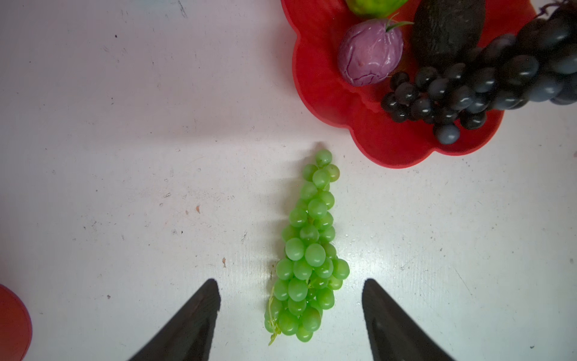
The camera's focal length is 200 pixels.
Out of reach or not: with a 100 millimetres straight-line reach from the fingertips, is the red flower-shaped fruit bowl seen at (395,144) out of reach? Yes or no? yes
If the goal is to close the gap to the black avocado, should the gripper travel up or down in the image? up
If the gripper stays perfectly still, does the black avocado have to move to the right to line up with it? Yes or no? no
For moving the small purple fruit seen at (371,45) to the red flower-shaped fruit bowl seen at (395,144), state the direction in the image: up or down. down
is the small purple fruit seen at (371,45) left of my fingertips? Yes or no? no
